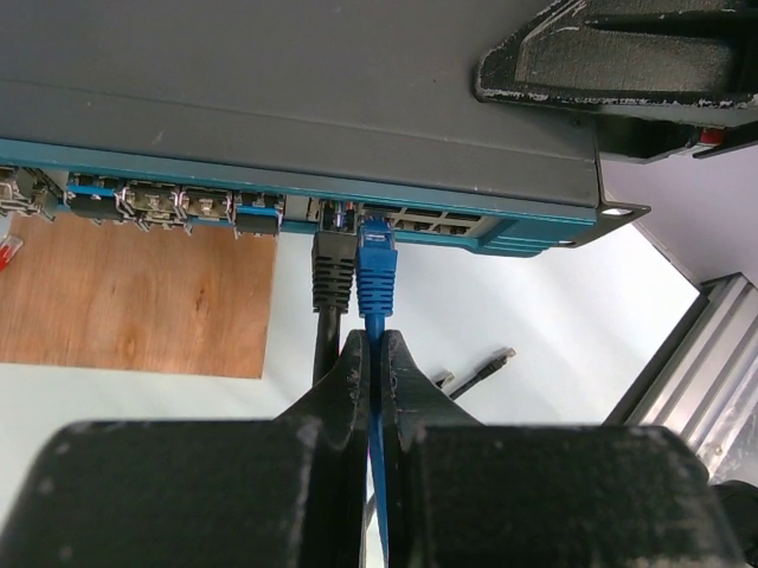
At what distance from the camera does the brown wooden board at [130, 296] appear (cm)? 39.1
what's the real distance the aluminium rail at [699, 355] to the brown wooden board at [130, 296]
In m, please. 0.568
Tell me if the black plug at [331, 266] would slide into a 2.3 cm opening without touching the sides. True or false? True
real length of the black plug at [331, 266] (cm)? 2.2
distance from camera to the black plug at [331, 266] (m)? 0.138
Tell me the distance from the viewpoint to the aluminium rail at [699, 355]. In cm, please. 49.3
